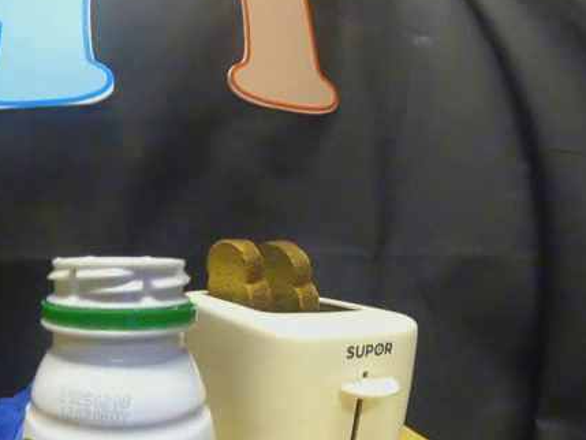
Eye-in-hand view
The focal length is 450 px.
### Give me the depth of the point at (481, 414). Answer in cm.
51.2 cm

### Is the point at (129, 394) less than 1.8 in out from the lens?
no

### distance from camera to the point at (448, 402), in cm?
51.6 cm

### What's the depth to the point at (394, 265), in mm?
537 mm

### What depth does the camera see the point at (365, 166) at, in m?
0.541 m

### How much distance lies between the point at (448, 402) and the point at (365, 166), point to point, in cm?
35.4 cm

